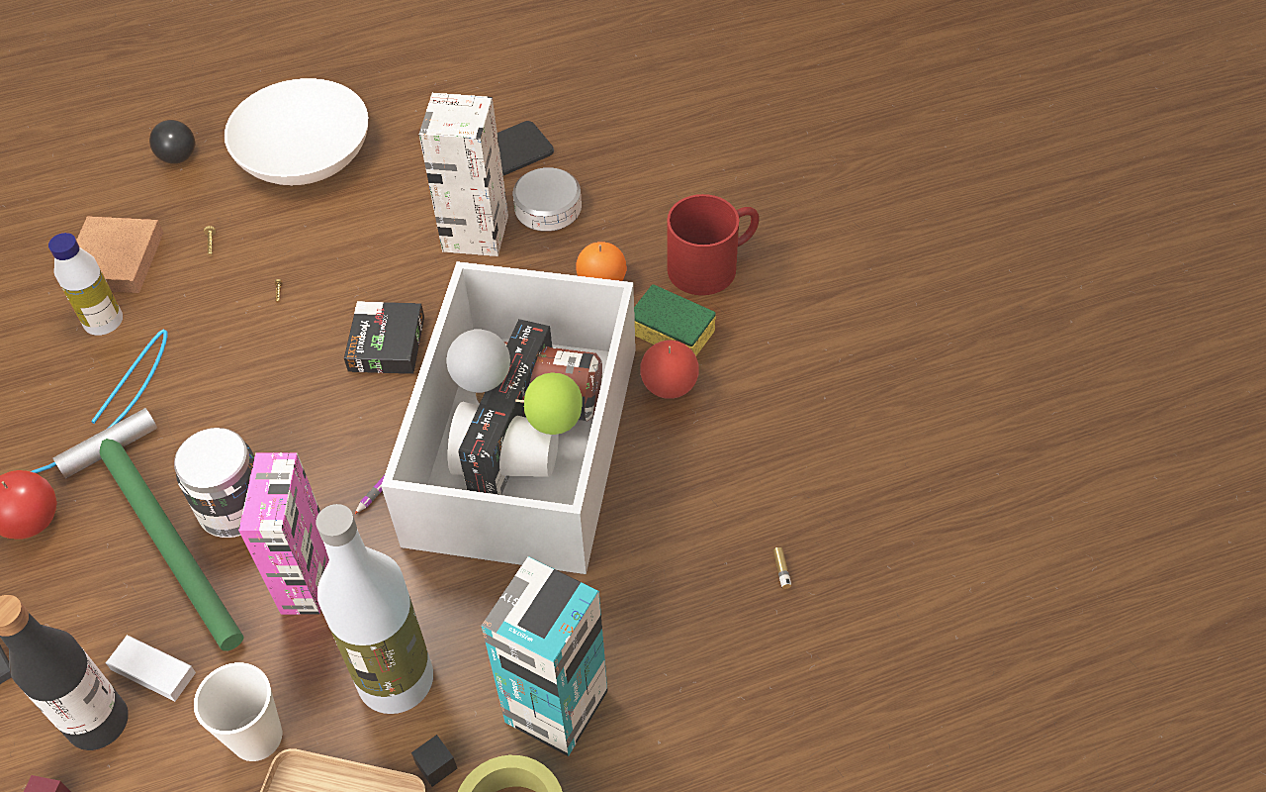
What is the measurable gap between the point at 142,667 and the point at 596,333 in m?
0.599

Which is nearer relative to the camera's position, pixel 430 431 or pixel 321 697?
pixel 321 697

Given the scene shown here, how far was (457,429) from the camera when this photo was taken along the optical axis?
55.58 inches

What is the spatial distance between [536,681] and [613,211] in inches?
28.50

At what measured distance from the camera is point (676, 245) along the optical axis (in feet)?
5.146

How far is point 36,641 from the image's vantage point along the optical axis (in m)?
1.155

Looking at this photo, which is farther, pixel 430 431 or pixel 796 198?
pixel 796 198

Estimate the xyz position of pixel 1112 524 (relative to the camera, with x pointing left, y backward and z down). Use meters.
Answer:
(-0.506, -1.418, 0.135)

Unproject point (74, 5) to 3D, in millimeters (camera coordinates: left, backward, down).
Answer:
(822, -1976, -574)

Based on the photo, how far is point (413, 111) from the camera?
182.4 centimetres

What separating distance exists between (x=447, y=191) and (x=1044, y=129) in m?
0.797

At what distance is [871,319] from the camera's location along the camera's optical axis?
5.219 feet

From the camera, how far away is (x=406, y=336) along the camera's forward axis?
155.6cm

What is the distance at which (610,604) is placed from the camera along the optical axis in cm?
137.5

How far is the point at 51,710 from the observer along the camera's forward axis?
3.991 feet

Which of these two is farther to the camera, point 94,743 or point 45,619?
point 45,619

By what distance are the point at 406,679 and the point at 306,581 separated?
0.487ft
